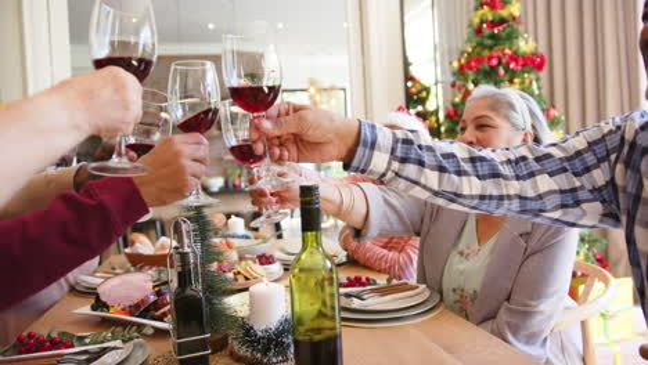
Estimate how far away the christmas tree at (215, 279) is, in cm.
102.3
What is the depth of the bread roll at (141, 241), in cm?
223.1
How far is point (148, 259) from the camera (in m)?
1.872
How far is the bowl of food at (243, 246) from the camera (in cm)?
192.3
